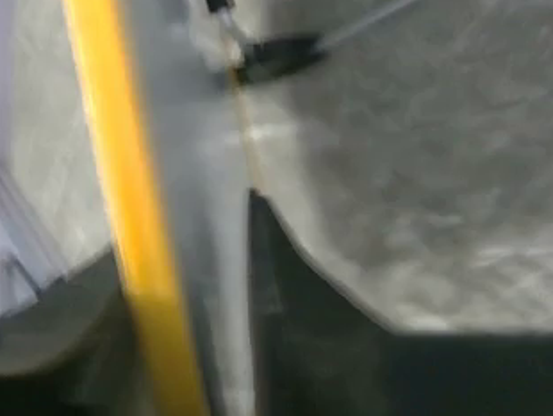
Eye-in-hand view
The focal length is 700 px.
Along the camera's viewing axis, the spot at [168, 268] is 90 mm out.
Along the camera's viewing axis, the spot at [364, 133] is 338 mm out.
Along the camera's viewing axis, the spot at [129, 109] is 88 mm out.
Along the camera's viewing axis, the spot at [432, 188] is 314 mm out.
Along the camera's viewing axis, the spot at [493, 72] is 276 mm out.
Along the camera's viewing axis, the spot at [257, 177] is 415 mm out.
